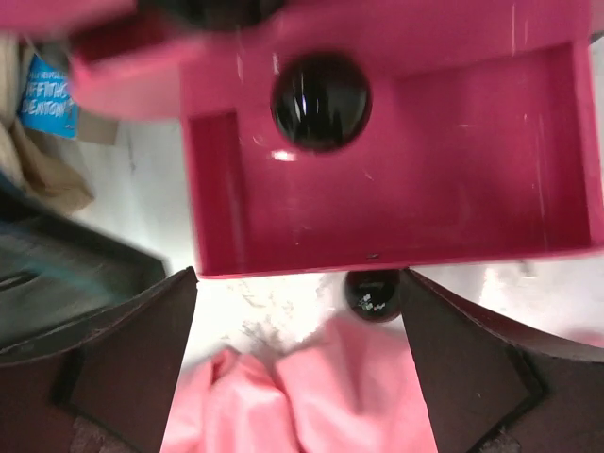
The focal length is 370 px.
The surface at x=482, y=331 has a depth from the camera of 3.3 inches.
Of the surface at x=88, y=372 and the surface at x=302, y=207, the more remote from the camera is the surface at x=302, y=207.
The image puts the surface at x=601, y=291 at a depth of 6.6 inches.
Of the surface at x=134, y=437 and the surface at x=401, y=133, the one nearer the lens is the surface at x=134, y=437.
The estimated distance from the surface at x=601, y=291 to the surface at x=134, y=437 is 7.8 inches.
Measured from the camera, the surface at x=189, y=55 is 4.7 inches away.
